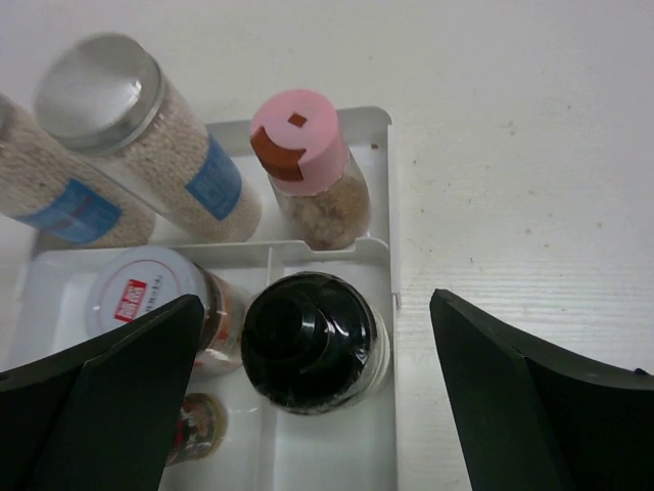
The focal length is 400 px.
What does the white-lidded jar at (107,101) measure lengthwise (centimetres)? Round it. around 15cm
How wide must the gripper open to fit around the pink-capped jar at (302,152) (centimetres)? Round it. around 5cm
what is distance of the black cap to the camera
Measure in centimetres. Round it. around 13cm
